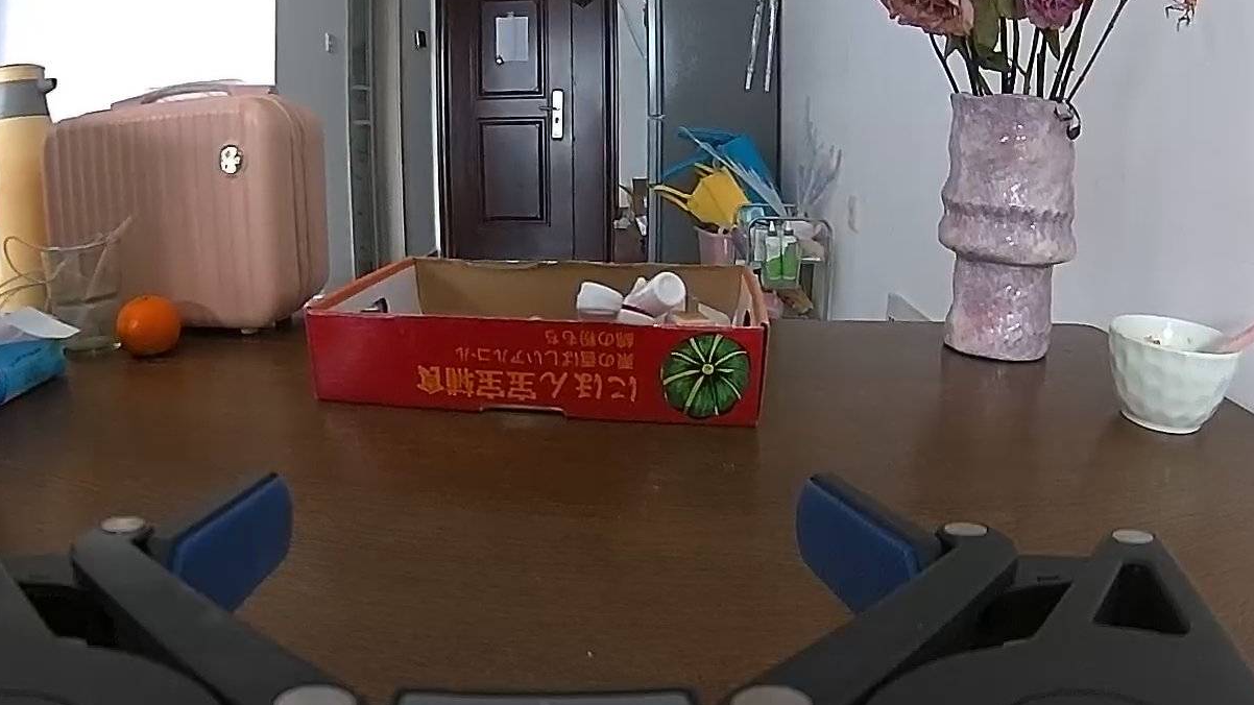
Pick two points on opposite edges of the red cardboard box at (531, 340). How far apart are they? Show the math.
Actual span ≈ 31.8 cm
Edge pixels: (306, 334), (768, 347)
Span in the image = √((768 − 306)² + (347 − 334)²) = 462 px
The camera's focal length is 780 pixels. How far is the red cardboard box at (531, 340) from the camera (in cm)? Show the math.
Depth = focal length × actual span ÷ span in the image = 780 × 31.8 ÷ 462 = 53.7 cm
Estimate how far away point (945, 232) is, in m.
0.647
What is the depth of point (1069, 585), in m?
0.070
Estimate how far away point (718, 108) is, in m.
3.077
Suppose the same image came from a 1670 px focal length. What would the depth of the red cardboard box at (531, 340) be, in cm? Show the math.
Depth = focal length × actual span ÷ span in the image = 1670 × 31.8 ÷ 462 = 114.9 cm
